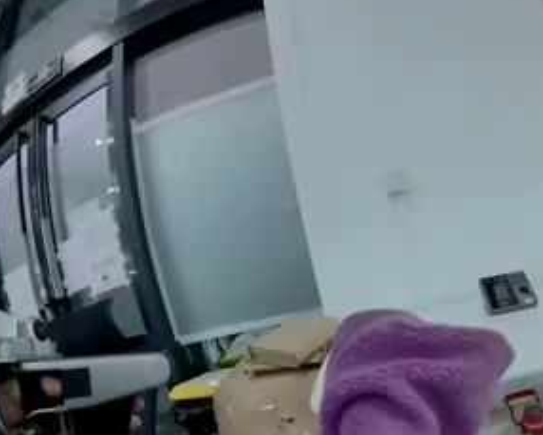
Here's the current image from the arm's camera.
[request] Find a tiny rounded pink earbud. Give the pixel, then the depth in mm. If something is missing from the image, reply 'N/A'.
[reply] N/A
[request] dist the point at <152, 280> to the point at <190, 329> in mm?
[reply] 339 millimetres.
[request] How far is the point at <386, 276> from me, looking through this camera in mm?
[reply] 1011 millimetres.
